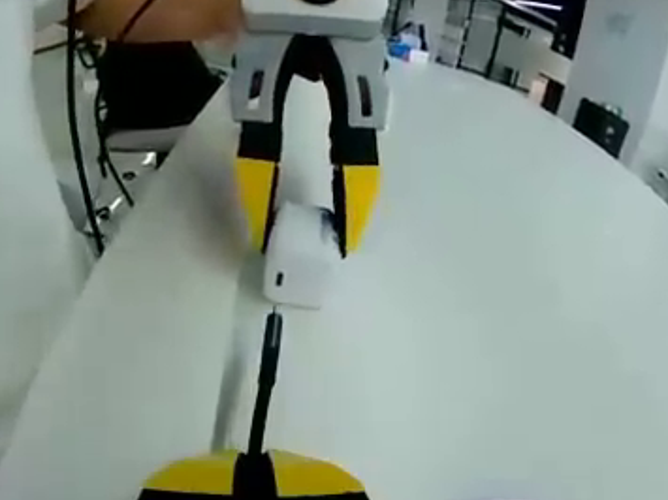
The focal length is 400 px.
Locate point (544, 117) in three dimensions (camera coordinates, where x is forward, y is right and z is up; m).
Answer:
(1.227, 0.774, 0.473)

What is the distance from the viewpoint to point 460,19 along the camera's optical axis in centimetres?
493.7

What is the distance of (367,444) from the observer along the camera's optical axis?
0.484ft

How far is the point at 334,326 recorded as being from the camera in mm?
199

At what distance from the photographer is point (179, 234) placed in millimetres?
231

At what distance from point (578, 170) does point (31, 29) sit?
0.861 meters

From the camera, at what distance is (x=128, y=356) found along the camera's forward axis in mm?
152

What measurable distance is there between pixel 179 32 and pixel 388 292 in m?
0.281

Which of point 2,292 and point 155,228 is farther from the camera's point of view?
point 155,228

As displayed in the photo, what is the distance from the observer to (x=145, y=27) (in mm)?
293

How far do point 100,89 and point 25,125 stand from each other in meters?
1.219

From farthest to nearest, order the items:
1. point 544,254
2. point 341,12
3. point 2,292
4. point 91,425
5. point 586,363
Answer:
point 544,254
point 586,363
point 341,12
point 2,292
point 91,425

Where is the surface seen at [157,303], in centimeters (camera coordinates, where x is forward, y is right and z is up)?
(18.1, -8.7, -2.6)

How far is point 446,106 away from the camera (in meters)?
0.776

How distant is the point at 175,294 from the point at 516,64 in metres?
6.070

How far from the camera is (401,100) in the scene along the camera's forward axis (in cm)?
69.9

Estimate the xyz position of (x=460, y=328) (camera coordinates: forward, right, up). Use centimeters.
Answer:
(22.0, 7.4, -4.3)

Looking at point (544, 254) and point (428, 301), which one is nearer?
point (428, 301)

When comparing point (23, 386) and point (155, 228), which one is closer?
point (23, 386)

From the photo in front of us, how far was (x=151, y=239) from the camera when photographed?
8.69 inches

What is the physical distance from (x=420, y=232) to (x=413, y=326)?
0.345 feet

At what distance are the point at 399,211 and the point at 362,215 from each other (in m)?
0.115

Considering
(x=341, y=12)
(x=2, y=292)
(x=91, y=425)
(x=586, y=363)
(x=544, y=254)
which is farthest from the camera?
(x=544, y=254)
